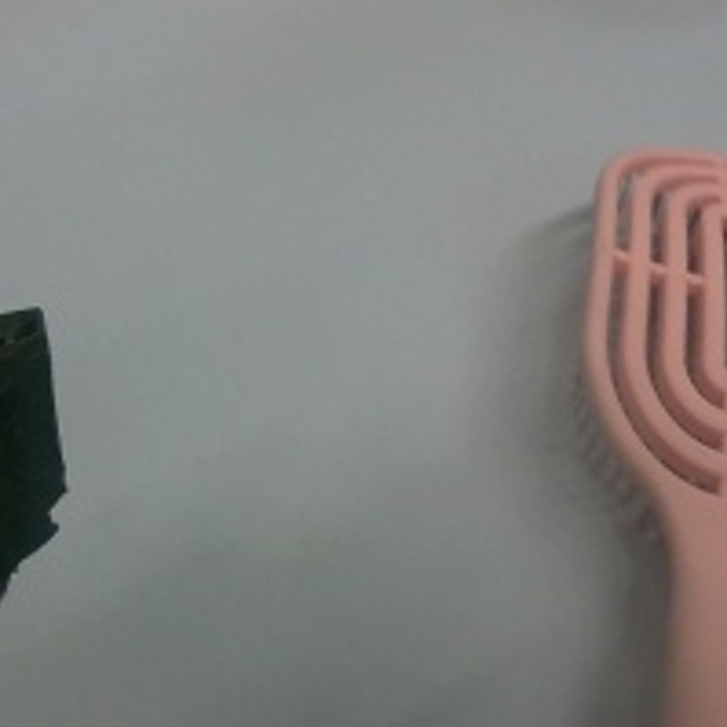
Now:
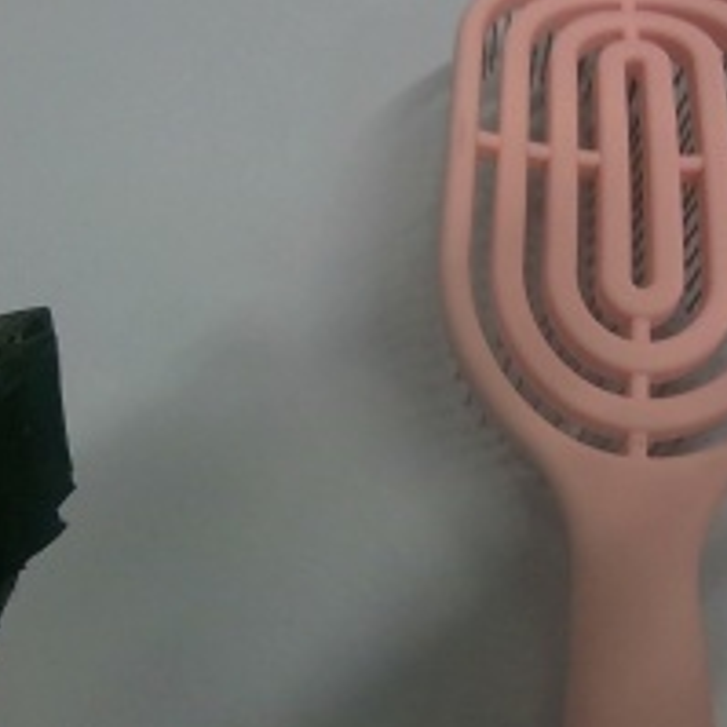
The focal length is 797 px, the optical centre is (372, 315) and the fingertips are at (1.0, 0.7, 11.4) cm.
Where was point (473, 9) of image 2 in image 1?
[609, 167]
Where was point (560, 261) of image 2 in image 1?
[673, 348]
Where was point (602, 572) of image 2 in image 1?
[699, 587]
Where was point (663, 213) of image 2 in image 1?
out of view
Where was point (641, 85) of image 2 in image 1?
out of view
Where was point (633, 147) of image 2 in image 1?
out of view
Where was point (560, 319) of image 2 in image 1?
[672, 391]
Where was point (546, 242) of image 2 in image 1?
[662, 334]
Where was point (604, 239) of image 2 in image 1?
[706, 337]
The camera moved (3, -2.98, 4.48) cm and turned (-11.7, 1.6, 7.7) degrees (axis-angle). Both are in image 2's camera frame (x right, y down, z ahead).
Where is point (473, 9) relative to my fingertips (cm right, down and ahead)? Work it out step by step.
Same point in image 1: (609, 167)
Lens distortion: small
Without the rotation = (609, 167) rotated by (11.7, -1.6, -7.7) degrees = (565, -40)
Disparity in x = 565 - 473 = 92 px
Pixels from centre = 565 - 372 = 193 px
Depth = (focal length * move right - pixels from centre * move ahead) / disparity = (797 * 3 - 193 * 4.48) / 92 = (2391 - 864.64) / 92 = 1526.36 / 92 = 16.6 cm
Right of the camera = (x - centre x) * depth / focal length = (473 - 372) * 16.6 / 797 = 2.1 cm
Down from the camera = (y - centre y) * depth / focal length = (9 - 315) * 16.6 / 797 = -6.4 cm
From the fingertips = (right, down, depth) - fingertips = (2.1, -6.4, 16.6) - (1.0, 0.7, 11.4) = (1.1, -7.1, 5.2) cm
If I closed now, would that point be between the fingertips? no
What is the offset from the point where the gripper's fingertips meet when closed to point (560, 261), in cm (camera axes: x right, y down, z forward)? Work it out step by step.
Same point in image 1: (673, 348)
Lens distortion: small
Without the rotation = (673, 348) rotated by (11.7, -1.6, -7.7) degrees = (644, 145)
Disparity in y = 145 - 261 = -116 px
Pixels from centre = 145 - 315 = -170 px
Depth = (focal length * move down - pixels from centre * move ahead) / disparity = (797 * (-2.98) - (-170) * 4.48) / (-116) = (-2375.06 - (-761.6)) / (-116) = -1613.46 / (-116) = 13.9 cm
Right of the camera = (x - centre x) * depth / focal length = (560 - 372) * 13.9 / 797 = 3.3 cm
Down from the camera = (y - centre y) * depth / focal length = (261 - 315) * 13.9 / 797 = -0.9 cm
From the fingertips = (right, down, depth) - fingertips = (3.3, -0.9, 13.9) - (1.0, 0.7, 11.4) = (2.3, -1.6, 2.5) cm
If I closed now, would that point be between the fingertips? no
